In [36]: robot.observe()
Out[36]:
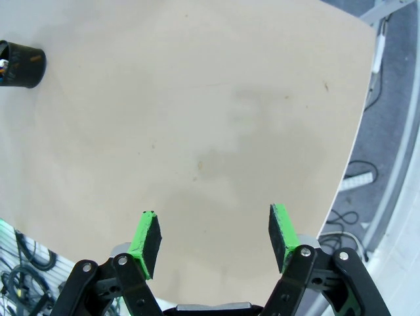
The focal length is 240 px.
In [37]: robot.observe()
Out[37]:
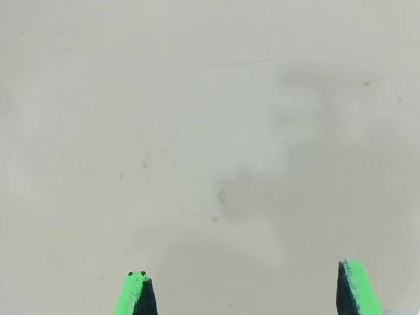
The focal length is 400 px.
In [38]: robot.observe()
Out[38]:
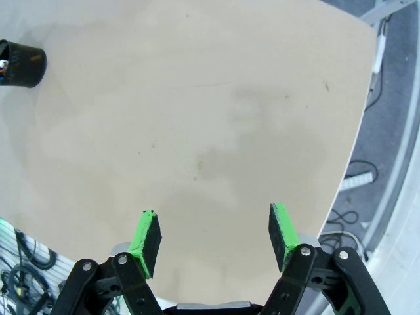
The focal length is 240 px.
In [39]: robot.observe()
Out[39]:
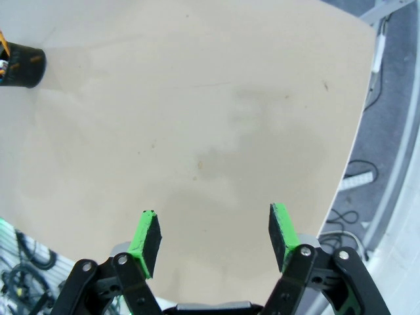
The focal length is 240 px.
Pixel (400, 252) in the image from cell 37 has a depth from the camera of 33 cm.
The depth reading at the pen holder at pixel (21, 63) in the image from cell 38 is 28 cm.
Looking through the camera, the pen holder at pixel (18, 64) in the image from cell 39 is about 27 cm away.
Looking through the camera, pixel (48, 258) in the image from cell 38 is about 58 cm away.
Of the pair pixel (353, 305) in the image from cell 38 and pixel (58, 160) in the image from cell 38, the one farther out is pixel (58, 160) in the image from cell 38.
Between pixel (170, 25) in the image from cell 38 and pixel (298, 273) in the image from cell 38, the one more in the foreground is pixel (298, 273) in the image from cell 38.
